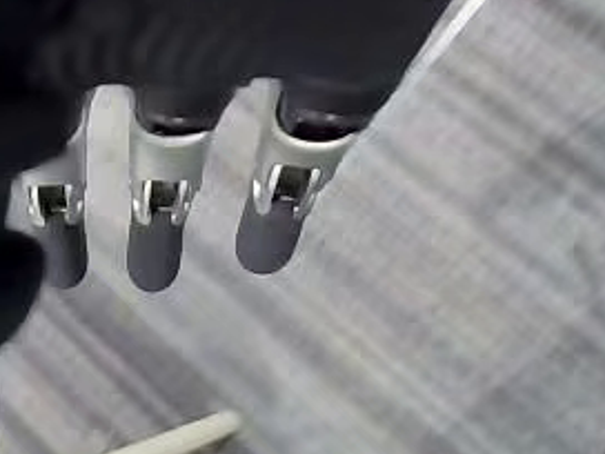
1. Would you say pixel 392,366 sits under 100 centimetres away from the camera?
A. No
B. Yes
B.
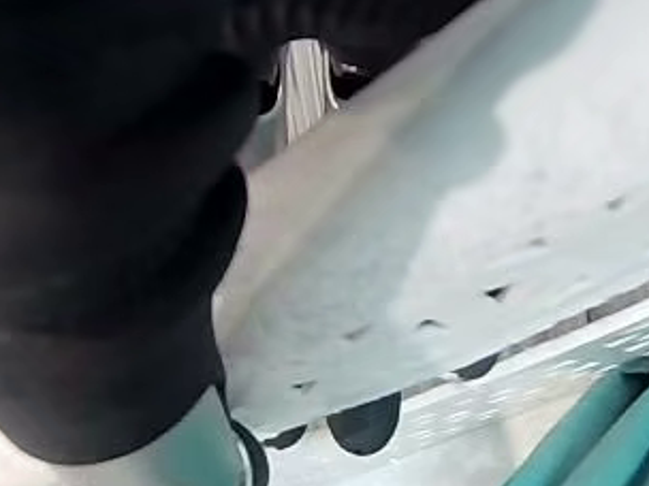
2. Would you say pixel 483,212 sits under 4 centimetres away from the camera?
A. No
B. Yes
A.
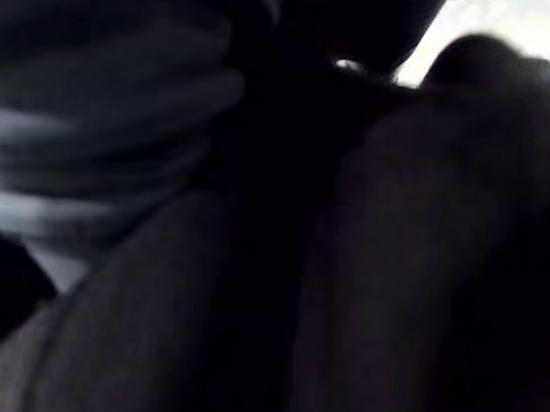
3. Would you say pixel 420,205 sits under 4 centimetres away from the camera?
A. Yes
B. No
B.
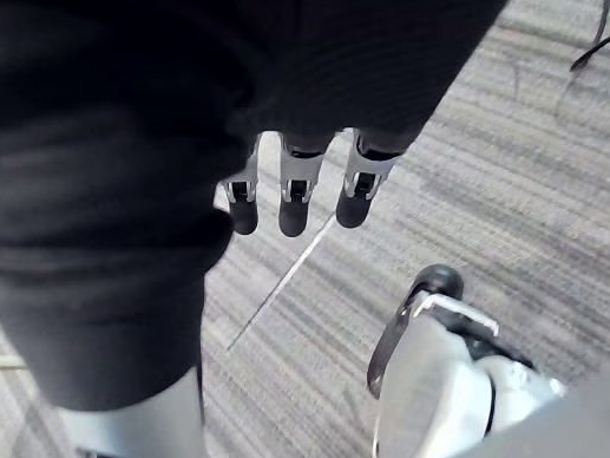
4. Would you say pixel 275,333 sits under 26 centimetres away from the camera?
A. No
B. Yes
A.
